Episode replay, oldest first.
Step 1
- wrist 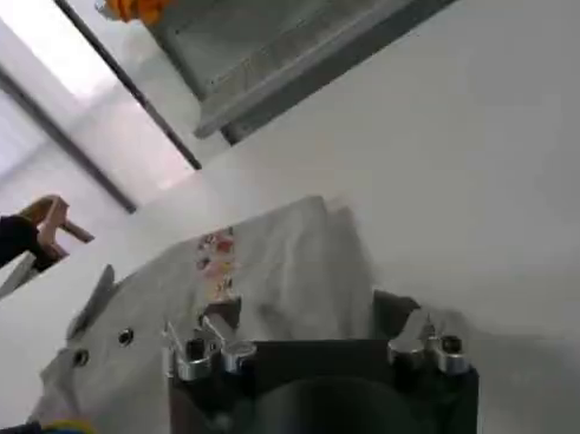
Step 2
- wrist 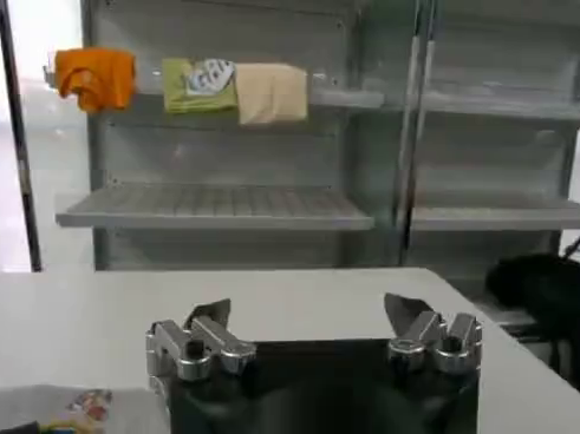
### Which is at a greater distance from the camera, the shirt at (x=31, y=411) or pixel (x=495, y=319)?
pixel (x=495, y=319)

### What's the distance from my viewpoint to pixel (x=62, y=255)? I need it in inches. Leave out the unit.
57.2

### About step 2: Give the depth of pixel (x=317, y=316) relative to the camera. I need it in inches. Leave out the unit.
19.2

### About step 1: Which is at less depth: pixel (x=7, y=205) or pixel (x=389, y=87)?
pixel (x=389, y=87)

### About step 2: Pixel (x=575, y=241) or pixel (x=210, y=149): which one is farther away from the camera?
pixel (x=575, y=241)

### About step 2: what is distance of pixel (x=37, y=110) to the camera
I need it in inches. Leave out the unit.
57.9

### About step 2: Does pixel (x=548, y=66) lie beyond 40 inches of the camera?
yep

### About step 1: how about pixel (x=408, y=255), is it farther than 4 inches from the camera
yep

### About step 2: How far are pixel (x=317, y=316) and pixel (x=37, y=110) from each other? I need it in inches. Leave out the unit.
58.2

